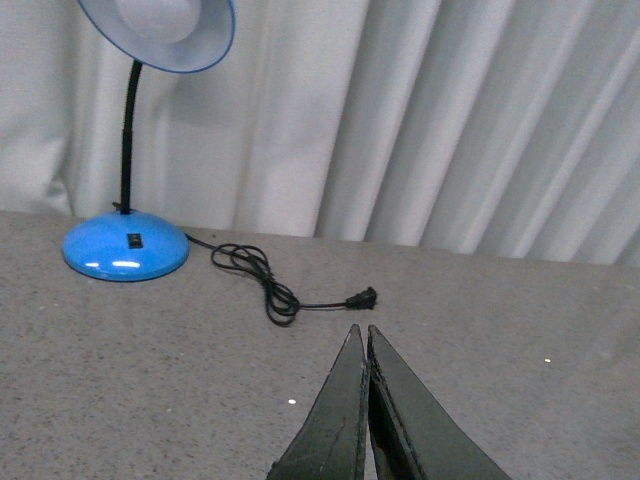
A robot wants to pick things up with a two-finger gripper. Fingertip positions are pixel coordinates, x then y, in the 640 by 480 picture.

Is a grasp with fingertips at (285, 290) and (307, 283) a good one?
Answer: No

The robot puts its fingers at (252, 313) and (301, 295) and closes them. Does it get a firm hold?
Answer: Yes

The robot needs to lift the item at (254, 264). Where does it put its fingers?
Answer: [[252, 287], [280, 278]]

